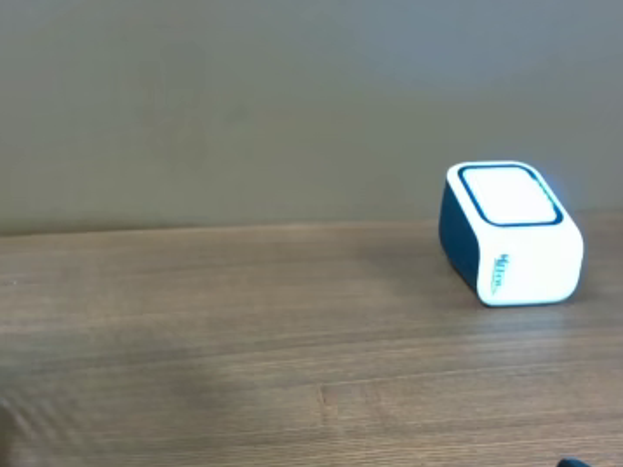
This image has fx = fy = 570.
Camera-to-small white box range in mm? 450
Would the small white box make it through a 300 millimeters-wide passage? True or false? True.
